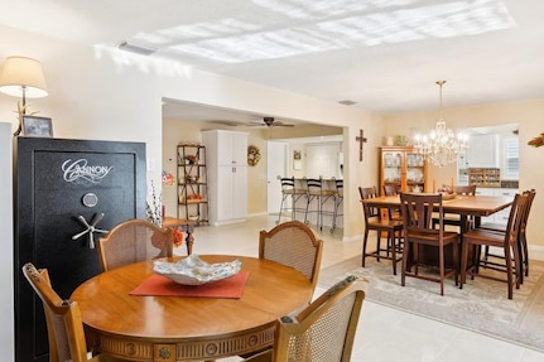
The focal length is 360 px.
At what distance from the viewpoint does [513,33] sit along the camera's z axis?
9.51 feet

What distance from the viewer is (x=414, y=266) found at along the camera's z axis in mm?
4453

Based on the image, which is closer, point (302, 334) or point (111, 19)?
point (302, 334)

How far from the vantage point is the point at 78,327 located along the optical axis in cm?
109

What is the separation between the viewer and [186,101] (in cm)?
364

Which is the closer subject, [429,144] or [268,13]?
[268,13]

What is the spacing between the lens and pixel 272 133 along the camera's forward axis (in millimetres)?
9706

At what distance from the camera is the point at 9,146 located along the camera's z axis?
1.97 m

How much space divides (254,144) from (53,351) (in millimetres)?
8336

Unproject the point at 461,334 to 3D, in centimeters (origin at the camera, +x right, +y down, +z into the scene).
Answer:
(146, 119, 289)

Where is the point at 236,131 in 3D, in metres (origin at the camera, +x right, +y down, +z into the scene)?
(-0.86, -1.18, 8.44)

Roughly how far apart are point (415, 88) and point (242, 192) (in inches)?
189

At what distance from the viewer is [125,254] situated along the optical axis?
2.17m

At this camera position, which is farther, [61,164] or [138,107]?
[138,107]

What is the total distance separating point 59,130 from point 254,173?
6916 mm

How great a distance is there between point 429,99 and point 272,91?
252cm

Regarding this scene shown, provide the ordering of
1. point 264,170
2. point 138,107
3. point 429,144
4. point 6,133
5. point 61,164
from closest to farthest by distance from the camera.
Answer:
1. point 6,133
2. point 61,164
3. point 138,107
4. point 429,144
5. point 264,170

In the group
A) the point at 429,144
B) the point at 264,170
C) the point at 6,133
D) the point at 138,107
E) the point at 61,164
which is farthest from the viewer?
the point at 264,170

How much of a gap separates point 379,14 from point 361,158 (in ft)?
13.6

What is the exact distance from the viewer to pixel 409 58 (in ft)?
11.5

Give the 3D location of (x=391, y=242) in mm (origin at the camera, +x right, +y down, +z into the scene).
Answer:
(1432, 740, 4416)

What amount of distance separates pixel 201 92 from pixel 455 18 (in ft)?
7.72

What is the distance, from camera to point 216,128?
8.46 meters
